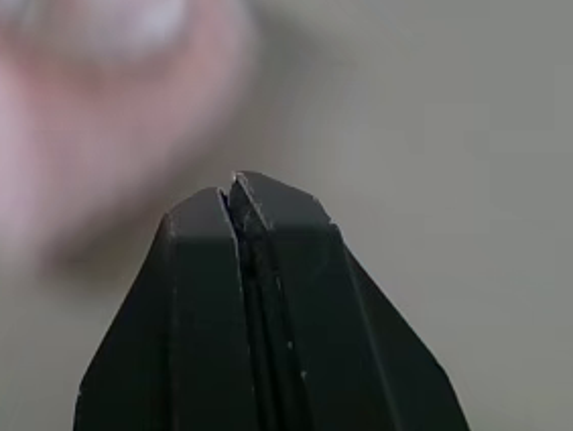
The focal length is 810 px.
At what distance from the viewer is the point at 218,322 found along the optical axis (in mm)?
68

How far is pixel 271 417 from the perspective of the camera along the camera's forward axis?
6.4 centimetres

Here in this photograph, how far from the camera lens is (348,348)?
67 millimetres

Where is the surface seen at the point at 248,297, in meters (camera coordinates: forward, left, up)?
(0.073, 0.003, -0.007)

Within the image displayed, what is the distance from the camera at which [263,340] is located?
0.228ft

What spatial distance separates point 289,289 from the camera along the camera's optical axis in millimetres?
70

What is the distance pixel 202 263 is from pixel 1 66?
0.122 m

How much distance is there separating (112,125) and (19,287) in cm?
4.5

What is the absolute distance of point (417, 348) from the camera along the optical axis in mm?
71

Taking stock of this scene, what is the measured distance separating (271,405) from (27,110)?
0.132 metres

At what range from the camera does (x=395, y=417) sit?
0.209ft

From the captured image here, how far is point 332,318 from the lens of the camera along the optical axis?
69 mm

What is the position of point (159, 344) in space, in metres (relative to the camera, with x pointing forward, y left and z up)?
(0.068, 0.011, -0.011)

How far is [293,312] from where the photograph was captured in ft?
0.223

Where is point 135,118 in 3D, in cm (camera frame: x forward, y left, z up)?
(19.6, 3.7, 2.4)
